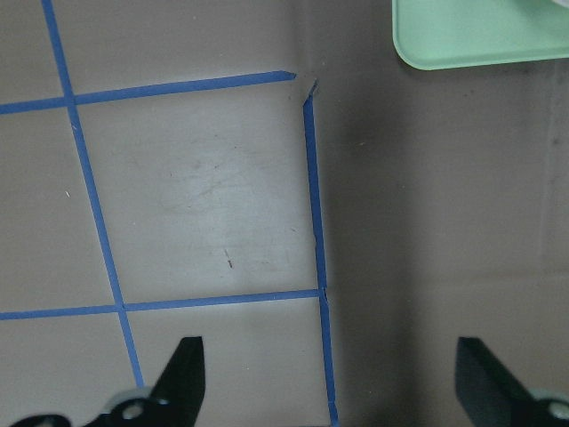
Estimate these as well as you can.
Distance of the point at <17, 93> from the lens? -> Roughly 426mm.
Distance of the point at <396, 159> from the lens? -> Roughly 431mm.
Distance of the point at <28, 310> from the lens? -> Roughly 499mm.
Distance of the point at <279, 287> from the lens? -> Roughly 477mm.
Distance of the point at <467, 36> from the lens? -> Roughly 391mm.
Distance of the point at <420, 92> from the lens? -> Roughly 411mm.
